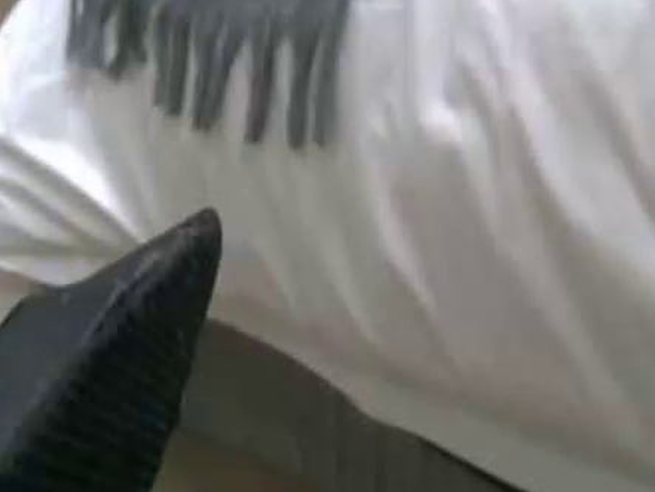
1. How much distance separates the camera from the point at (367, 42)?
0.608 metres
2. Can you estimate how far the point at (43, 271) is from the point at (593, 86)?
0.678 metres
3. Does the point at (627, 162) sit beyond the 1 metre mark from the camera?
Nope
